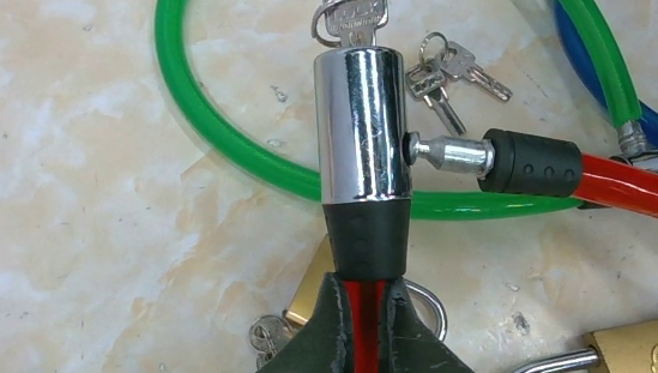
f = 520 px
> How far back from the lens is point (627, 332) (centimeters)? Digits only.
18.3
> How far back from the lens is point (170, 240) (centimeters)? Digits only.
21.5
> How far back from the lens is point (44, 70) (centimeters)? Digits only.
25.0
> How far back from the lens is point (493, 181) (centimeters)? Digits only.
13.9
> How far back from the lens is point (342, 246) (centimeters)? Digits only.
13.5
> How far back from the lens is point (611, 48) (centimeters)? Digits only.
22.7
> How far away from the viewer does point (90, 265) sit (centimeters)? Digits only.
21.1
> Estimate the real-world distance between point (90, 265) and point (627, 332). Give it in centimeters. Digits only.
21.0
